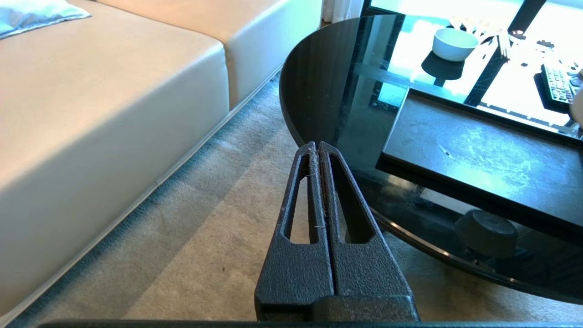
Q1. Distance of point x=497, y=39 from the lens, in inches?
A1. Its depth is about 36.1 in.

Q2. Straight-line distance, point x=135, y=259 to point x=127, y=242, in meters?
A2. About 0.067 m apart.

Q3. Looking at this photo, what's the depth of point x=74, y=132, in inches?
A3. Around 21.8 in.

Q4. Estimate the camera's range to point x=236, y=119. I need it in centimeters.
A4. I'd estimate 129.8 cm.

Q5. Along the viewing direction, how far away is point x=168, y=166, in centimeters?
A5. Around 86.8 cm.

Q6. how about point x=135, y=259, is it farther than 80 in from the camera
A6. No.

